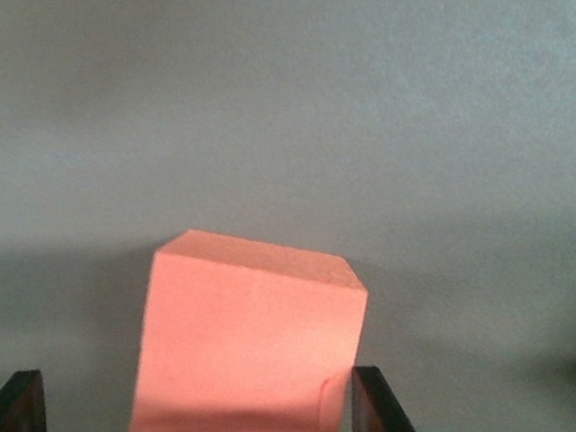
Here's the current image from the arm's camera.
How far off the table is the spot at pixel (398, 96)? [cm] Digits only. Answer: 0
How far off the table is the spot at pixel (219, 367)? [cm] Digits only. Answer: 5
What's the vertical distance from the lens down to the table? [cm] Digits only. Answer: 20
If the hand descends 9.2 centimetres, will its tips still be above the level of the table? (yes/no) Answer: No
